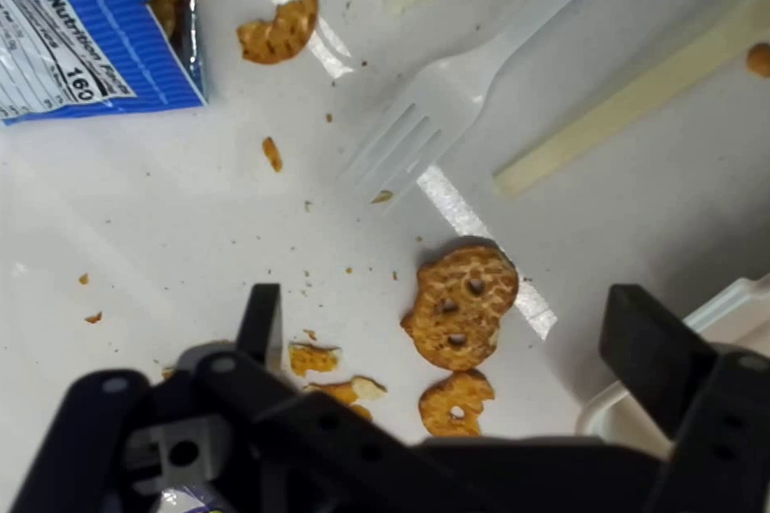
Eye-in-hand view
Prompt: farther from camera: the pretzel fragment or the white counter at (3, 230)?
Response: The white counter, it's more distant.

